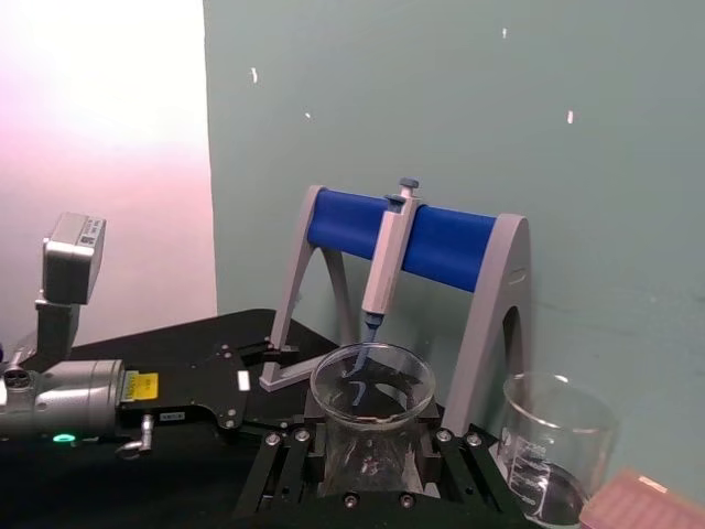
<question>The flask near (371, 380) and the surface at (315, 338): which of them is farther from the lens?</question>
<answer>surface at (315, 338)</answer>
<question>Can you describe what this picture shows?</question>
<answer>A black gripper holds a clear glass beaker in front of a pipette on a blue and grey stand, with another glass beaker and a pinkish-red box at the right and a metallic robot arm at the left.</answer>
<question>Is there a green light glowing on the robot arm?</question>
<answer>Yes, a small green light is glowing on the arm at the left.</answer>
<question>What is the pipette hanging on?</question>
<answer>The pipette is hanging on the blue bar of a stand with light grey legs.</answer>
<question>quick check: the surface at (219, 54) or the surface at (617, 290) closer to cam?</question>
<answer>surface at (617, 290)</answer>
